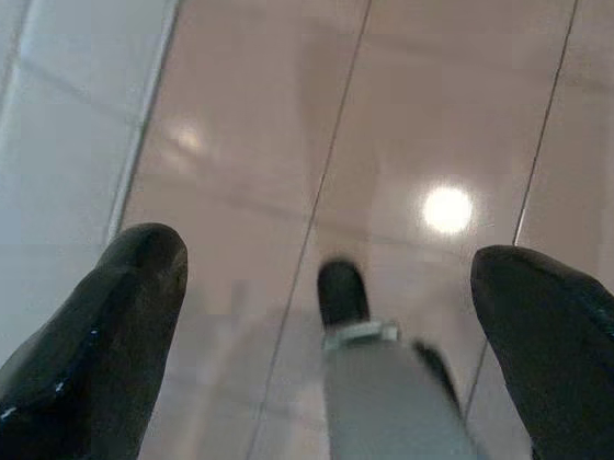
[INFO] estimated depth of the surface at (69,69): 18.9 inches
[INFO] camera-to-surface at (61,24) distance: 17.7 inches
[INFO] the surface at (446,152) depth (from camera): 24.9 inches
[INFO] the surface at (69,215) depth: 22.1 inches
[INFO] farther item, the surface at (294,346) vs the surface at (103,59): the surface at (294,346)
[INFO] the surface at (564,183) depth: 24.1 inches
